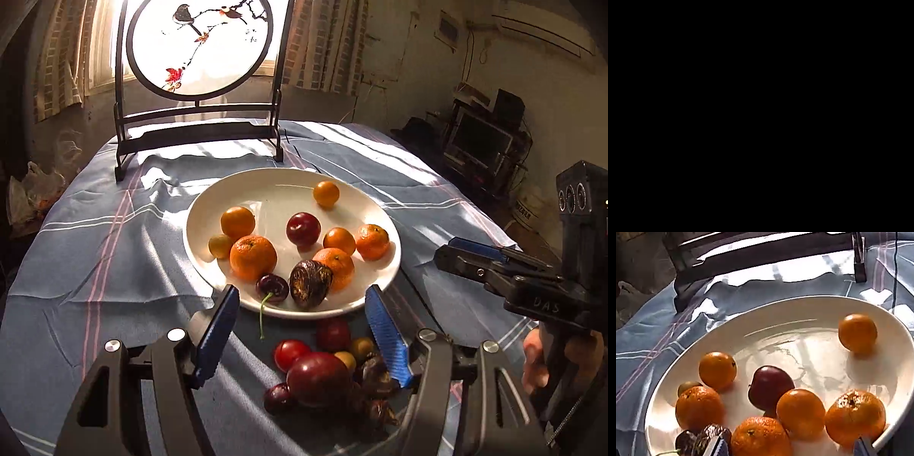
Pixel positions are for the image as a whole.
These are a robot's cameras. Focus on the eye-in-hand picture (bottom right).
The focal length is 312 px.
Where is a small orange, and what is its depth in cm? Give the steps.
Pixel: (857, 334)
Endpoints: (857, 314), (857, 354)
Span in the image = 354 − 314 = 40 px
Real span ≈ 3.9 cm
Depth = focal length × real span ÷ span in the image = 312 × 3.9 ÷ 40 = 30.4 cm
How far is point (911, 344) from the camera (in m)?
0.249
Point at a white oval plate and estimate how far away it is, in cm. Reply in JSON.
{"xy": [906, 375], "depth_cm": 23.6}
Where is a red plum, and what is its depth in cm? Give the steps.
Pixel: (771, 385)
Endpoints: (757, 408), (781, 369)
Span in the image = √((781 − 757)² + (408 − 369)²) = 46 px
Real span ≈ 3.9 cm
Depth = focal length × real span ÷ span in the image = 312 × 3.9 ÷ 46 = 26.5 cm
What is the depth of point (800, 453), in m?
0.231
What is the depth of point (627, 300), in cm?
123.6
